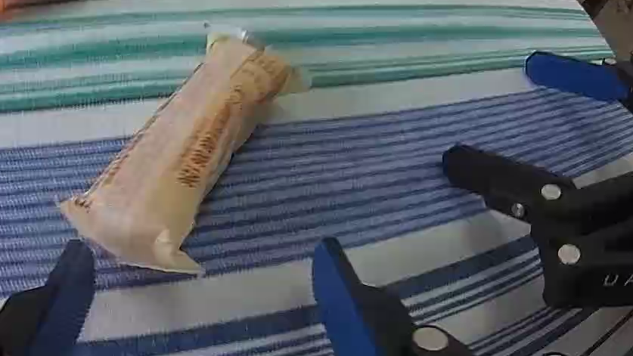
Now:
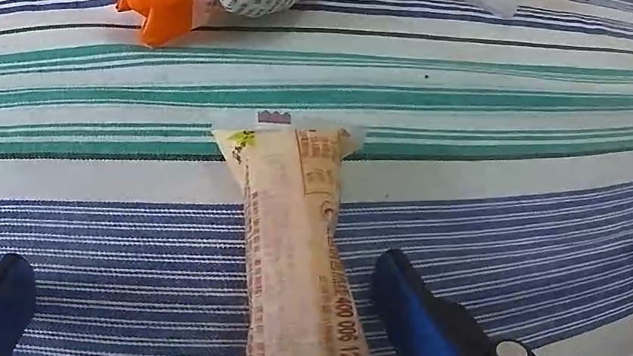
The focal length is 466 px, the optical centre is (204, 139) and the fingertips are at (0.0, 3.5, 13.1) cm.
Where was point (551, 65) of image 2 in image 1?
[357, 4]
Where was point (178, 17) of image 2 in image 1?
out of view
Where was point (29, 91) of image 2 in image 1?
out of view
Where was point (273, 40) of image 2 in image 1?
[73, 8]
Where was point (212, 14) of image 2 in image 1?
out of view
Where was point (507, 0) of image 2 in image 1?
out of view
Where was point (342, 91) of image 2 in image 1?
[124, 45]
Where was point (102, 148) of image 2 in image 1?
out of view
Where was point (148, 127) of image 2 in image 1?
out of view
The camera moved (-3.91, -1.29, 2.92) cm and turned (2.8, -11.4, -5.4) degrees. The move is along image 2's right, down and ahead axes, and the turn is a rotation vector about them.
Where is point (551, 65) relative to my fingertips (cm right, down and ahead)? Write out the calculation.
Same point in image 1: (357, 4)
Lens distortion: too large to triangulate
Depth ≈ 16.8 cm
Right of the camera ≈ 16.0 cm
Down from the camera ≈ -3.4 cm
From the fingertips = (right, down, depth) - fingertips = (16.0, -3.4, 16.8) - (0.0, 3.5, 13.1) = (16.0, -6.9, 3.7) cm
If I closed now, would that point be between the fingertips? no
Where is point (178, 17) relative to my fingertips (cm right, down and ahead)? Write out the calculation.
Same point in image 1: out of view, so can't triangulate
Depth ≈ 16.0 cm
Right of the camera = (x - centre x) · depth / focal length = (178 - 204) · 16.0 / 466 = -0.9 cm
Down from the camera = (y - centre y) · depth / focal length = (17 - 139) · 16.0 / 466 = -4.2 cm
From the fingertips = (right, down, depth) - fingertips = (-0.9, -4.2, 16.0) - (0.0, 3.5, 13.1) = (-0.9, -7.7, 2.9) cm
If I closed now, would that point be between the fingertips? no
